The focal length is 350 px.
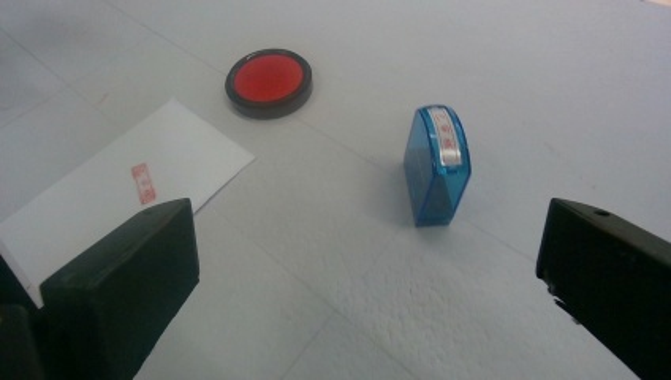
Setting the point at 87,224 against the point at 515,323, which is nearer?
the point at 515,323

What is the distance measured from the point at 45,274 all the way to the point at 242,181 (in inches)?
5.22

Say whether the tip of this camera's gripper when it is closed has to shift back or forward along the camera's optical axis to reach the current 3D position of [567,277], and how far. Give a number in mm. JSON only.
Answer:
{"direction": "back", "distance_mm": 32}

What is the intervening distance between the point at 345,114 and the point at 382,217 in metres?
0.090

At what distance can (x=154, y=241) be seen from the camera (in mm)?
70

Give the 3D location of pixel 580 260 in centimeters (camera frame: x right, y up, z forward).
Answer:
(5.5, -1.6, 7.7)

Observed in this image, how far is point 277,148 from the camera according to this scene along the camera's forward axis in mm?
251

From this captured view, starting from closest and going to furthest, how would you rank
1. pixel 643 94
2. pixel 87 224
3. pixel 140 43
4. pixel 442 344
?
1. pixel 442 344
2. pixel 87 224
3. pixel 643 94
4. pixel 140 43

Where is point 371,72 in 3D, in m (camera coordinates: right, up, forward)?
(0.030, 0.098, 0.286)

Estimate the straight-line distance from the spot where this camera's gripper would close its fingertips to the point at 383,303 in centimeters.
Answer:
9.8

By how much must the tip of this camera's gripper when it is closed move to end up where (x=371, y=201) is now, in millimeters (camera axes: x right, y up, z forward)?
(15, -2, 110)

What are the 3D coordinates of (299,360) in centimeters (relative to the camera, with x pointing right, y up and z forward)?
(-1.8, -8.9, 17.8)

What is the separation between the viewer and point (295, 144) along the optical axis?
0.251 meters

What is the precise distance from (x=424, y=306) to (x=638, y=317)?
0.129 meters

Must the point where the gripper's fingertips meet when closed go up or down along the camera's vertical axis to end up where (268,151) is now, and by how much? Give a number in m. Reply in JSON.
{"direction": "up", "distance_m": 0.034}

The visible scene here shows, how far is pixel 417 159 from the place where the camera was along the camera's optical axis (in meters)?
0.197

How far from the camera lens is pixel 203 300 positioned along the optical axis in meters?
0.197

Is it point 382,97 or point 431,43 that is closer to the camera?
point 382,97

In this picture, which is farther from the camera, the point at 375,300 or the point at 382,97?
the point at 382,97

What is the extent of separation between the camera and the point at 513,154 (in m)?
0.235

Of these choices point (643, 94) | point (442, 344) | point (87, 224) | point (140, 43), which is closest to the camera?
point (442, 344)

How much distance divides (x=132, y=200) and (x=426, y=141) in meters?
0.198

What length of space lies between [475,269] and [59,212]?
0.274 metres

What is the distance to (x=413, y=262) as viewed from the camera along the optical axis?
0.201 meters

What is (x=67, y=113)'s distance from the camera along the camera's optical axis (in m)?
0.284

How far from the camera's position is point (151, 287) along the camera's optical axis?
69 millimetres

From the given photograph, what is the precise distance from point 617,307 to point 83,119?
0.346 meters
